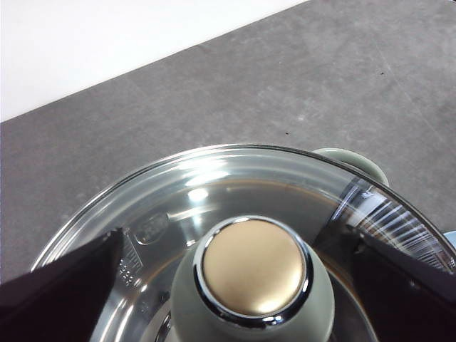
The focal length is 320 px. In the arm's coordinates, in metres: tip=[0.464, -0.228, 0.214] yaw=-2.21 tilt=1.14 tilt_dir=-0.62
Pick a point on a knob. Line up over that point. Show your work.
Knob: pixel (253, 273)
Going straight down, the gripper lands at: (233, 237)
Offset right in the picture ≈ 0.008 m
Offset up in the picture ≈ -0.015 m
Picture right, in the arm's axes = (cos(yaw), sin(yaw)) = (cos(-2.21), sin(-2.21)) = (-0.597, -0.803)
Picture up, in the arm's axes = (-sin(yaw), cos(yaw)) = (0.803, -0.597)
Move = offset right · picture right + offset up · picture up = 0.008 · (-0.597, -0.803) + (-0.015) · (0.803, -0.597) = (-0.017, 0.003) m
Target = tip + move = (0.464, -0.228) + (-0.017, 0.003) = (0.447, -0.225) m
Distance to move = √((-0.017)² + 0.003²) = 0.017 m
Lined up to begin with (within 0.02 m)? 0.017 < 0.02, so yes
